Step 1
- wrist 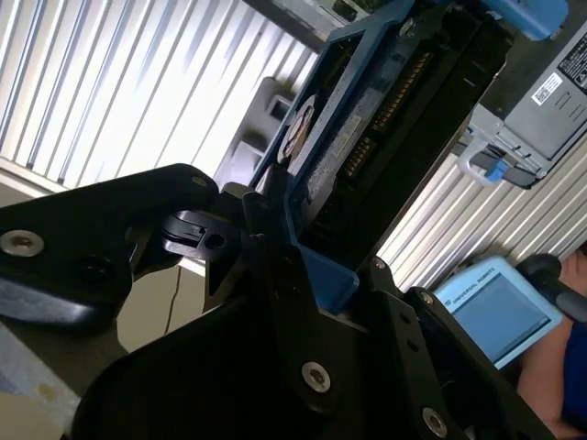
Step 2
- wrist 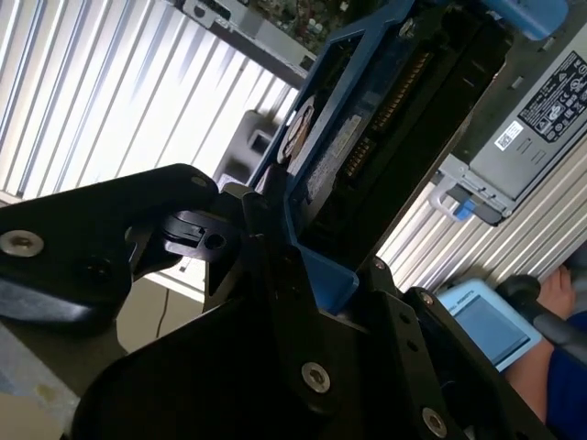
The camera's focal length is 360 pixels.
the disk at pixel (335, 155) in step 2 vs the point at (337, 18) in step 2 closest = disk at pixel (335, 155) in step 2
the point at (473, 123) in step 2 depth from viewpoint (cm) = 36.4
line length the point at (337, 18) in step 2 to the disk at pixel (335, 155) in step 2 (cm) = 36.2
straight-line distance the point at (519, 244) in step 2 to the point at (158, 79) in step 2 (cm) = 58.4
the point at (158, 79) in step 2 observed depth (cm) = 44.8
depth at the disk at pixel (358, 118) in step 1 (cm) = 11.8
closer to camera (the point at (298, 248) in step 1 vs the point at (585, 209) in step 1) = point at (298, 248) in step 1
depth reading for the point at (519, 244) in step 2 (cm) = 57.4
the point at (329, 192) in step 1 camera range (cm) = 11.3
